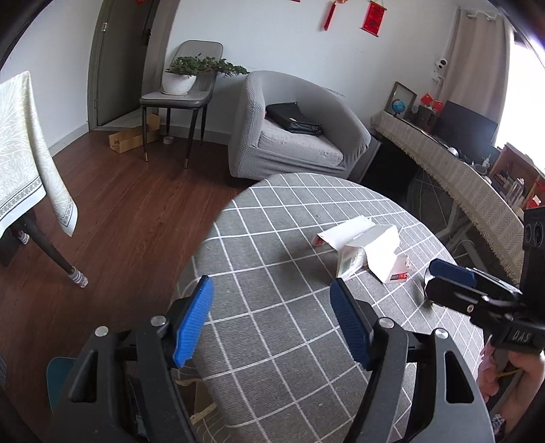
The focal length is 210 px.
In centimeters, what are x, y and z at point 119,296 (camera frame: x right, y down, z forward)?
(-52.7, 24.8, 55.8)

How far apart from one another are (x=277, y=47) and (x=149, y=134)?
3.732 ft

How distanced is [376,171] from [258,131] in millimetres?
1039

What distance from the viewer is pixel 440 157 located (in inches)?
31.19

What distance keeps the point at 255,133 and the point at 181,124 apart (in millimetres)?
928

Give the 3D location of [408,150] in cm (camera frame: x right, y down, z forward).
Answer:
(86.6, -47.1, 104.5)

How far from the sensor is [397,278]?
214mm

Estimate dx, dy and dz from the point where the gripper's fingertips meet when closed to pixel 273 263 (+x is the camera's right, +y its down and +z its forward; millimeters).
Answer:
(3, 2, 72)

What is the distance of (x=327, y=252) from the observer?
0.236 m

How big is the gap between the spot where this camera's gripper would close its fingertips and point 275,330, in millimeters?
53

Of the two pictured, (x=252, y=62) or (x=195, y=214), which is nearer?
(x=195, y=214)

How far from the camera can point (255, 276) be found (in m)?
0.186

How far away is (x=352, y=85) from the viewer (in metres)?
1.237

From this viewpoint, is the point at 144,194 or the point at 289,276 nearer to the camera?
the point at 289,276

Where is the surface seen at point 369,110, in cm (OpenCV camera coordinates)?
(79.3, -92.1, 136.1)

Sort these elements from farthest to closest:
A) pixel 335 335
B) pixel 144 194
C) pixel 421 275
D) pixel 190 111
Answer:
pixel 190 111 > pixel 144 194 > pixel 421 275 > pixel 335 335

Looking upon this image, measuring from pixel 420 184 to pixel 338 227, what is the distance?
1684 mm

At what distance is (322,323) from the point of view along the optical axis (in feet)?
0.549

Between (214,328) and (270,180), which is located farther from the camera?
(270,180)

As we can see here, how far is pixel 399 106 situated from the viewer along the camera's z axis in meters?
1.217

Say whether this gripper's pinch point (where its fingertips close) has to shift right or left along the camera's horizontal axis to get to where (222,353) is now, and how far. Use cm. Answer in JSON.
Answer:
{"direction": "left", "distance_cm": 3.4}

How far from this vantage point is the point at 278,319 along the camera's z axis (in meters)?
0.160

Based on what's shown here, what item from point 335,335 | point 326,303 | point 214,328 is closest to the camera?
point 214,328

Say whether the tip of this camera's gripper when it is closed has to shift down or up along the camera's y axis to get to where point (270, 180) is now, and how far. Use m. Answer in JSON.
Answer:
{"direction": "up", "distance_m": 0.103}

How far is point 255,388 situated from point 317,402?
0.049 metres

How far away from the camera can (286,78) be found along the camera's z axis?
115.7cm

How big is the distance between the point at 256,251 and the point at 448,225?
130.6 centimetres
